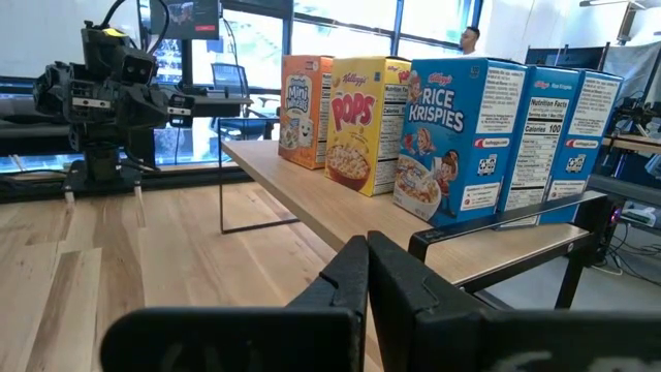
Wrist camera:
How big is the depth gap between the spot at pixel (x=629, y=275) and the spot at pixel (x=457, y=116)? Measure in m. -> 1.99
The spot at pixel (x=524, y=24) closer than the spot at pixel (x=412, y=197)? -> No
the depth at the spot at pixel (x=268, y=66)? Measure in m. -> 3.88
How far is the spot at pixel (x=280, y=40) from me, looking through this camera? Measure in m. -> 3.87
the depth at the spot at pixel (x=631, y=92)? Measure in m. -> 3.00
